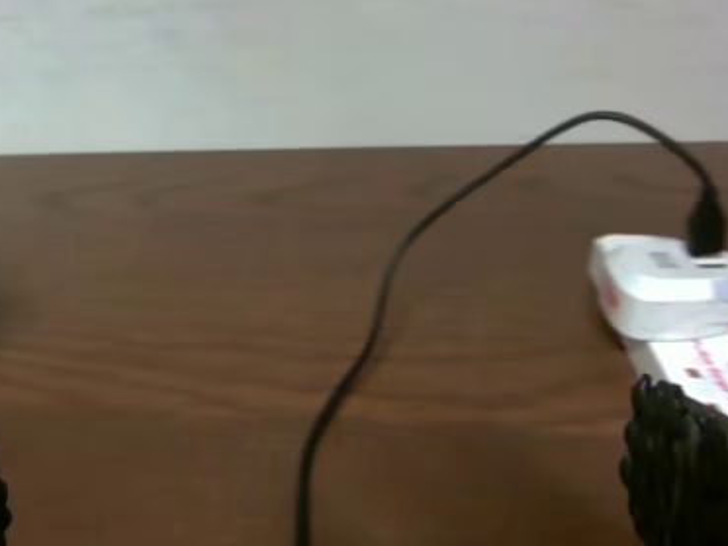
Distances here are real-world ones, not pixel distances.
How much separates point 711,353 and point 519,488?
11.5 centimetres

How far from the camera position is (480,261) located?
447 millimetres

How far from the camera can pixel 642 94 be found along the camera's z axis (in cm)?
58.0

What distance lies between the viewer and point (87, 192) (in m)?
0.555

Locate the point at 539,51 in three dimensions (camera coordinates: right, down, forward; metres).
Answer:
(0.151, -0.193, 0.562)

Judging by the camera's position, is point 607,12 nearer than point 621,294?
No

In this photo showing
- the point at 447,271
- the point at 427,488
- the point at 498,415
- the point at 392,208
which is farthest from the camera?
the point at 392,208

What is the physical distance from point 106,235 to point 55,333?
0.122 metres

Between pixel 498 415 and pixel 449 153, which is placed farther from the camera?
pixel 449 153

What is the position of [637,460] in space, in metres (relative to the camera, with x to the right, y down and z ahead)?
(0.037, 0.026, 0.093)

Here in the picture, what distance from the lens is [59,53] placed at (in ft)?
1.895

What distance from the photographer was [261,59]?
1.884 feet

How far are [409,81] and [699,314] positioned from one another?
0.345 meters

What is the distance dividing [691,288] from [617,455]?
25.6 centimetres

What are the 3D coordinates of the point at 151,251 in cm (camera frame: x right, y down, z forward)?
(-16.1, -1.6, 46.7)

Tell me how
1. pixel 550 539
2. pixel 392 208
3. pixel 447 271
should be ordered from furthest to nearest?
1. pixel 392 208
2. pixel 447 271
3. pixel 550 539

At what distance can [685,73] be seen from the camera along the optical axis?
1.866 ft

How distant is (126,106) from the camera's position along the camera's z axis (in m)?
0.605

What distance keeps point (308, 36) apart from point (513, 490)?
0.425 metres

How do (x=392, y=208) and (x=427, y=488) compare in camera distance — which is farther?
(x=392, y=208)

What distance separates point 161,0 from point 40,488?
1.425 feet

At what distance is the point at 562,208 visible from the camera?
19.90 inches

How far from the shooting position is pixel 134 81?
0.591 meters
